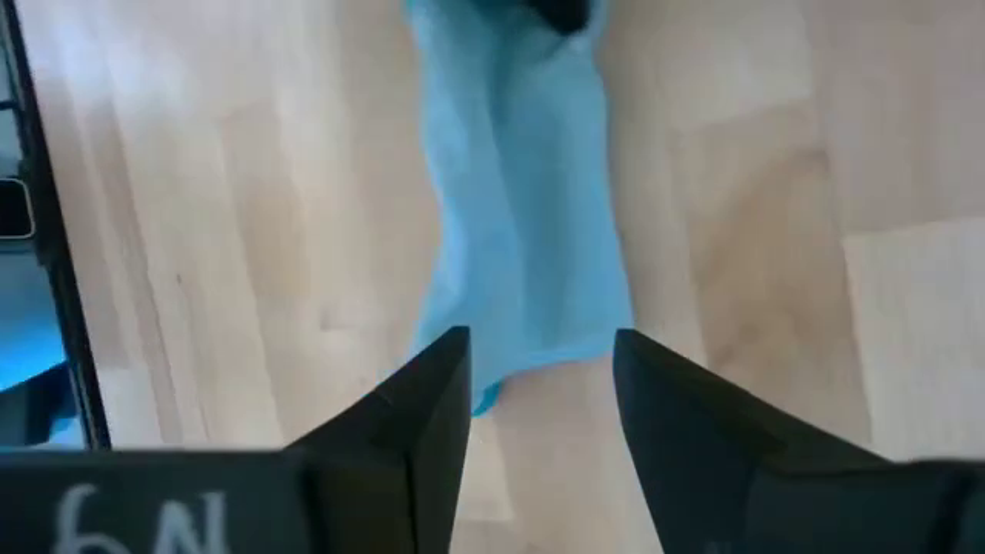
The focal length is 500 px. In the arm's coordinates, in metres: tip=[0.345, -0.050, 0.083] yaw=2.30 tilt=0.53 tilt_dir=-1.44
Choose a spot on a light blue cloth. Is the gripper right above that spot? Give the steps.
Light blue cloth: pixel (528, 283)
Spot straight below the gripper: (620, 311)
Offset right in the picture ≈ -0.035 m
Offset up in the picture ≈ 0.011 m
Picture right, in the arm's axes = (cos(yaw), sin(yaw)) = (cos(2.30), sin(2.30)) = (-0.666, 0.746)
Picture up, in the arm's axes = (-sin(yaw), cos(yaw)) = (-0.746, -0.666)
Move = offset right * picture right + offset up * picture up = -0.035 * (-0.666, 0.746) + 0.011 * (-0.746, -0.666) = (0.015, -0.033) m
Goal = tip + move = (0.345, -0.050) + (0.015, -0.033) = (0.360, -0.083) m
Distance to move = sqrt(0.015^2 + (-0.033)^2) = 0.036 m
Lined up (within 0.02 m)? 0.036 >= 0.02, so no
